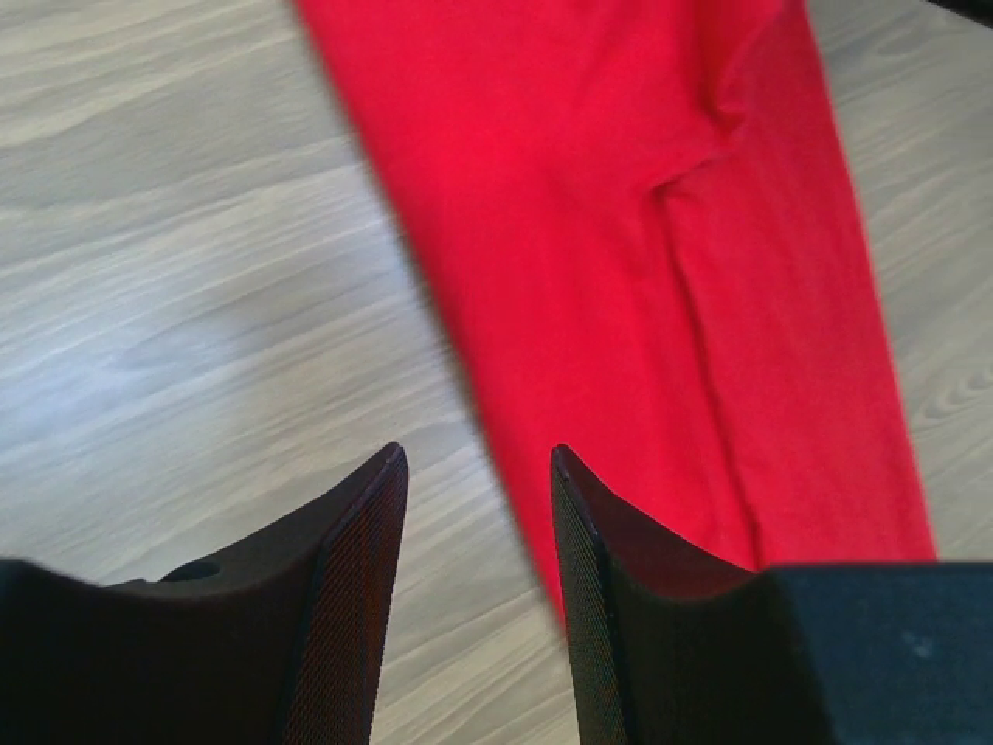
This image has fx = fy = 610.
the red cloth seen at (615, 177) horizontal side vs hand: Right.
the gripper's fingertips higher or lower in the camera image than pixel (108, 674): Higher.
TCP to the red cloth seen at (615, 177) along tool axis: 6 inches.
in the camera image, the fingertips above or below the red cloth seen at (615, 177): Below.
